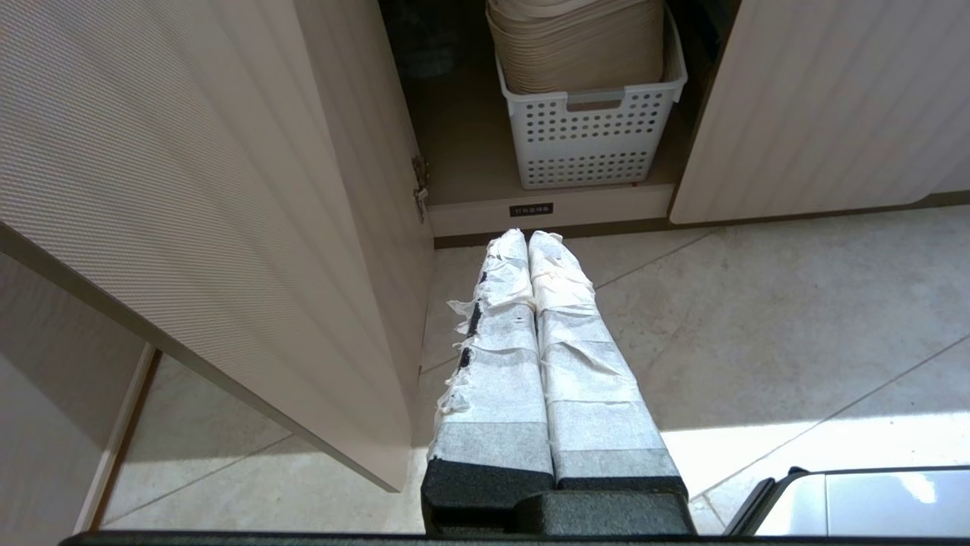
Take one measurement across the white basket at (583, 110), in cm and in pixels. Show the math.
Real size ≈ 24.6 cm
Edges: (511, 126), (681, 89)
Size in the image = sqrt((681 - 511)^2 + (126 - 89)^2) = 174 px
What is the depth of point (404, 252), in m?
0.663
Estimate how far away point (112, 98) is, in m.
0.201
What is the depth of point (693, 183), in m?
0.754
